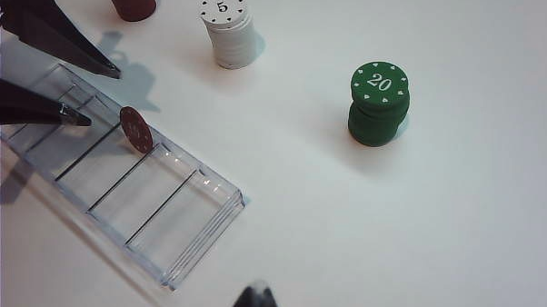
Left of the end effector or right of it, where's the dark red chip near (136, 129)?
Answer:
left
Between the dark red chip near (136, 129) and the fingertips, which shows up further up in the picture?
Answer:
the dark red chip near (136, 129)
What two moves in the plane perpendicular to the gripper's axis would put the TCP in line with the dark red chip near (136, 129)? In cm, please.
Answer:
left by 11.5cm, down by 8.2cm
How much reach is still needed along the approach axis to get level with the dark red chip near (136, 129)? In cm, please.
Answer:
20.1cm
